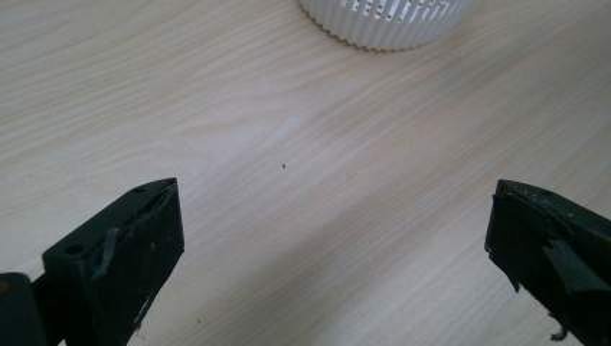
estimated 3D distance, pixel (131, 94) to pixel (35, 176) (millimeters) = 69
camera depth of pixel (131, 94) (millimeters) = 196
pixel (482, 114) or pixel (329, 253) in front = pixel (329, 253)
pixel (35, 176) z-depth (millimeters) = 167
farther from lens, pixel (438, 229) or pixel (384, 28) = pixel (384, 28)
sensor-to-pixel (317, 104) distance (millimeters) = 210
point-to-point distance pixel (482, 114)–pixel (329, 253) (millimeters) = 153
